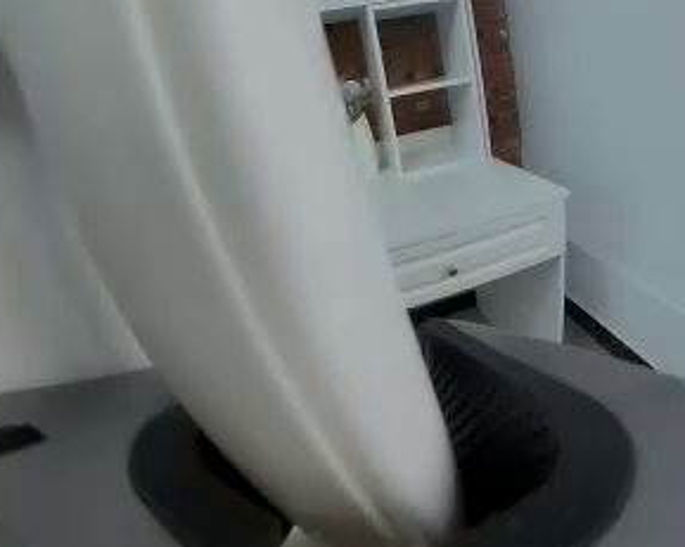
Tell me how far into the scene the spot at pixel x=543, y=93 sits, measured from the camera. Around 107.4 cm
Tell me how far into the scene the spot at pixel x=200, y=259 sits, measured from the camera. Around 5.2 cm
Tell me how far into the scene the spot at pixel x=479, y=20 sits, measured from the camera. Around 107.7 cm
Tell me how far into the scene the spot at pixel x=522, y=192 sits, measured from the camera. Around 79.5 cm
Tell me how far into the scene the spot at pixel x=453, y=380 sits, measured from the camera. Around 10.0 cm
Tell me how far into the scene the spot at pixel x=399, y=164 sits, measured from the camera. Around 102.7 cm
